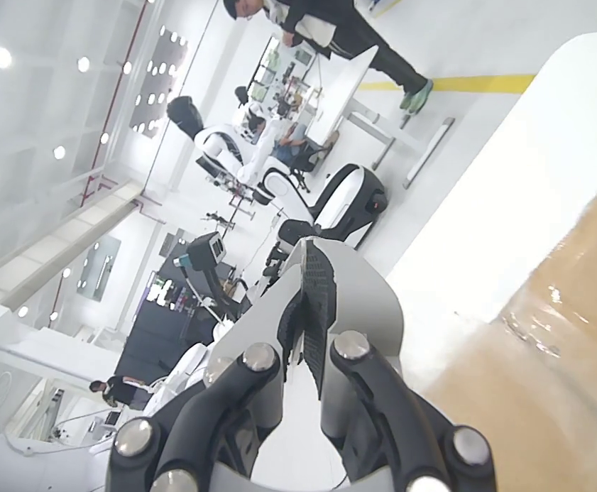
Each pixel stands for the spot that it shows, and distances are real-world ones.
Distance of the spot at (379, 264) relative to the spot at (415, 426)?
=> 1.97 m
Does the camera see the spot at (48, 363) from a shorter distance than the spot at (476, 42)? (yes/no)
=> no
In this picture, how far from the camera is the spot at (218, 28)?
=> 6.19 m
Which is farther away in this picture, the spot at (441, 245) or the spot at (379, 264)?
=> the spot at (379, 264)
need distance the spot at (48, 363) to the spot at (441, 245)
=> 5.47 m
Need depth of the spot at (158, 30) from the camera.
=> 6.09 m
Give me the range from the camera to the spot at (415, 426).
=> 0.06 m
